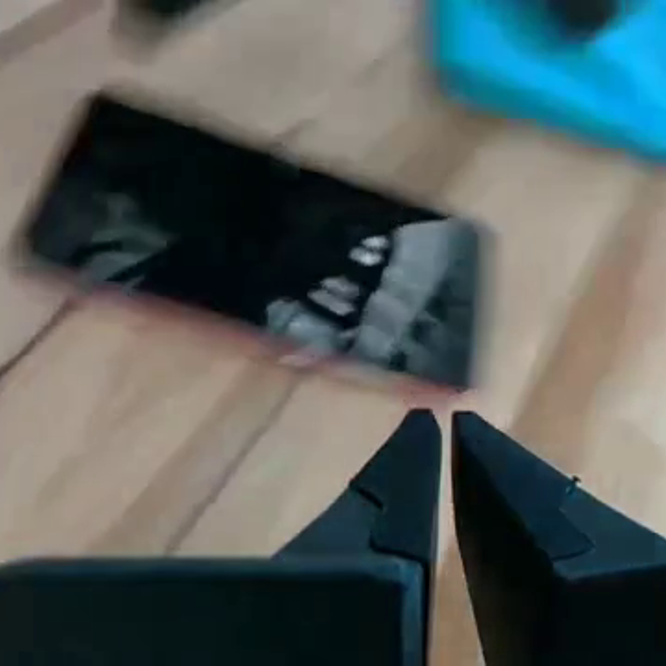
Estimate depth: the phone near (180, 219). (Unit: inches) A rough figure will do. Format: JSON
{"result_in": 7}
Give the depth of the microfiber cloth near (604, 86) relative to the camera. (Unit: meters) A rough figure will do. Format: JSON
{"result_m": 0.27}
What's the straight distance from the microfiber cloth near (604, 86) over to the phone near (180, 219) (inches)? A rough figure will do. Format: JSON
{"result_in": 8}
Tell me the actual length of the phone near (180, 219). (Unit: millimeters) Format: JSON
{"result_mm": 140}
